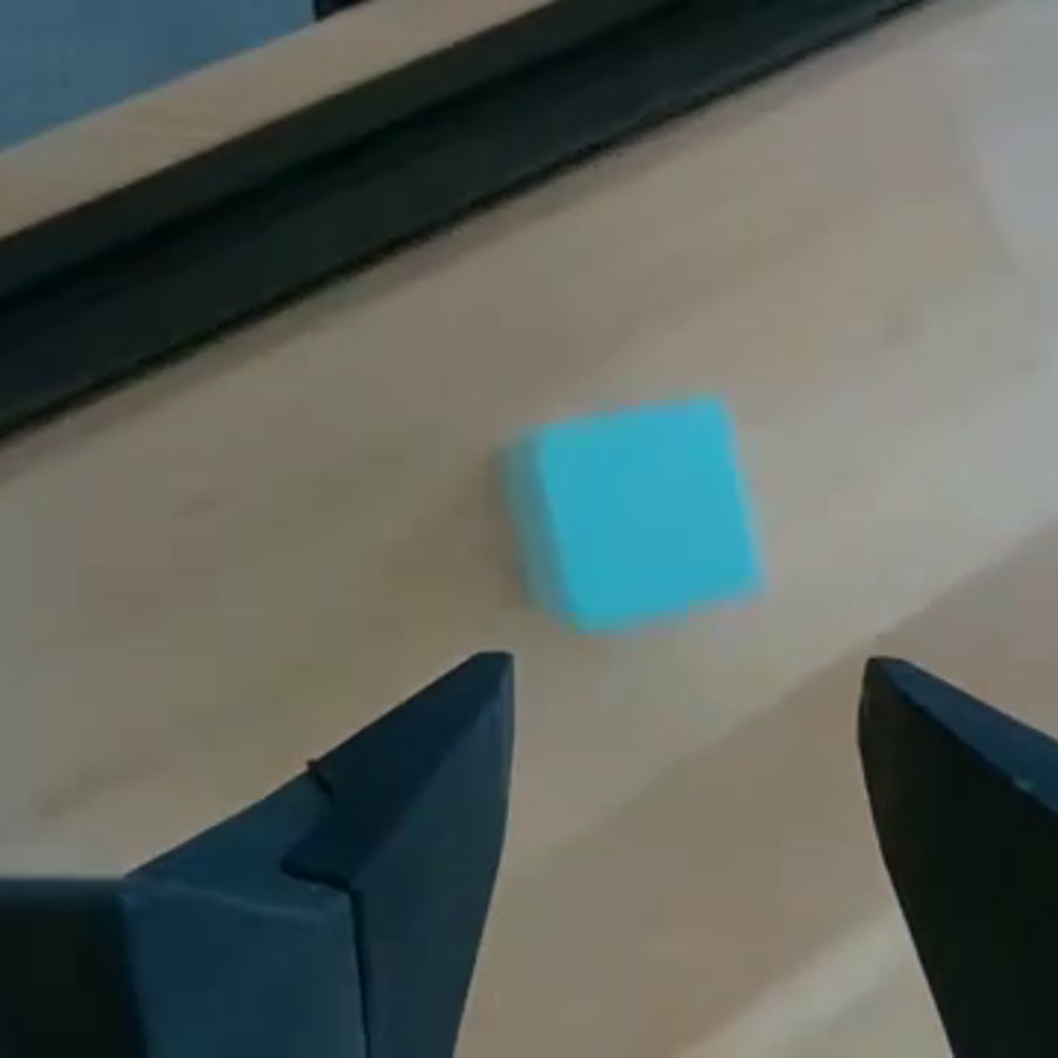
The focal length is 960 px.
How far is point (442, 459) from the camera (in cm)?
15.4
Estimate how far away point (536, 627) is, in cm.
15.9
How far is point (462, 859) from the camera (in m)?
0.08
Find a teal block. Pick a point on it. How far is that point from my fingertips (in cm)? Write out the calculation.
Where the fingertips would meet: pixel (691, 708), depth ≈ 11.0 cm
Teal block: pixel (630, 498), depth ≈ 13.6 cm
Ahead = object depth - fingertip depth = 13.6 - 11.0 = 2.6 cm
Right of the fingertips ≈ -0.6 cm
Down from the fingertips ≈ -2.5 cm
Straight-line distance = sqrt(ahead^2 + right^2 + down^2) = sqrt(2.6^2 + (-0.6)^2 + (-2.5)^2) = 3.7 cm
